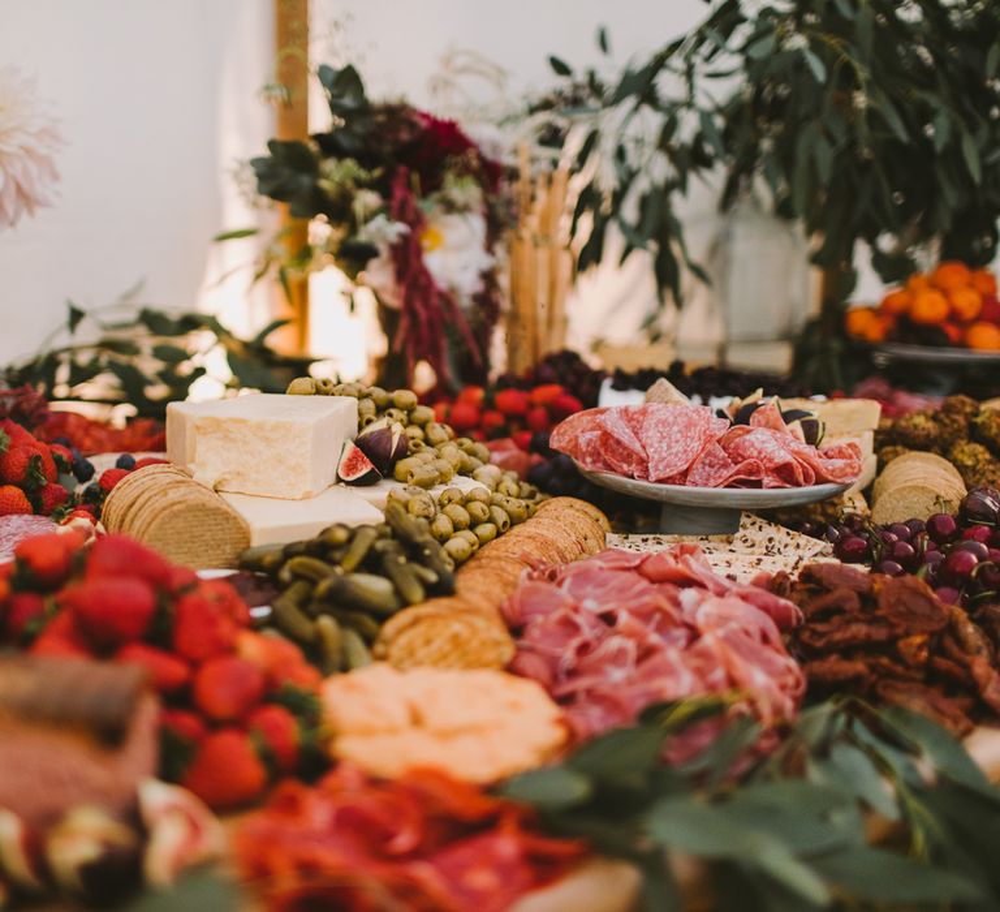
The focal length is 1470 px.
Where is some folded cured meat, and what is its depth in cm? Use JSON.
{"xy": [702, 447], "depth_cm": 102.5}
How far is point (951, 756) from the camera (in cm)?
76.0
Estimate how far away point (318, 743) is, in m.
0.714
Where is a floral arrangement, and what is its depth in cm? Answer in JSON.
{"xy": [400, 223], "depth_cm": 140.2}
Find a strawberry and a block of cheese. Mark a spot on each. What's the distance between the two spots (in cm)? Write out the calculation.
Strawberry: pixel (111, 609), depth ≈ 68.4 cm
Block of cheese: pixel (262, 442), depth ≈ 96.3 cm
Gap across the image ≈ 8.4 cm
Depth gap = 96.3 - 68.4 = 27.9 cm
Total distance = √(gap across the image² + depth gap²) = √(8.4² + 27.9²) = 29.1 cm
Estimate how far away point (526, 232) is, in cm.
158.8
